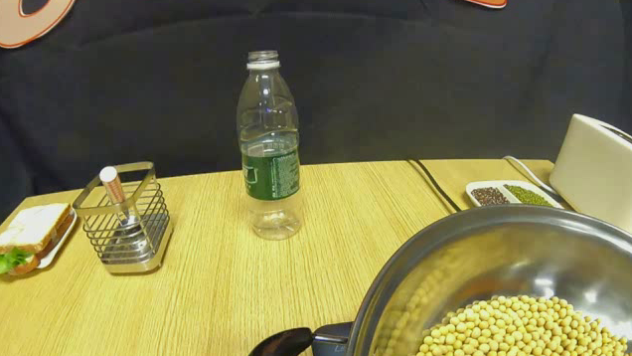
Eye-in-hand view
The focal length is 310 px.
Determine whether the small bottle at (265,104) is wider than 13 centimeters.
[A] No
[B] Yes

[A]

